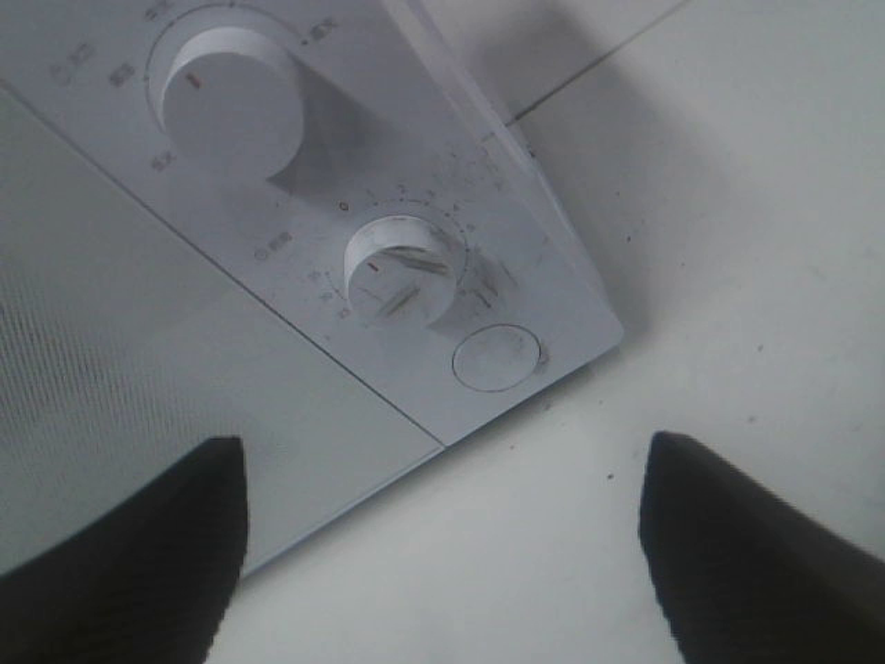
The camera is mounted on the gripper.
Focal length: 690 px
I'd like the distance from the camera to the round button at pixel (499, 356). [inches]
approx. 10.7 inches
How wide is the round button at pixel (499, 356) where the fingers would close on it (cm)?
approx. 3.5 centimetres
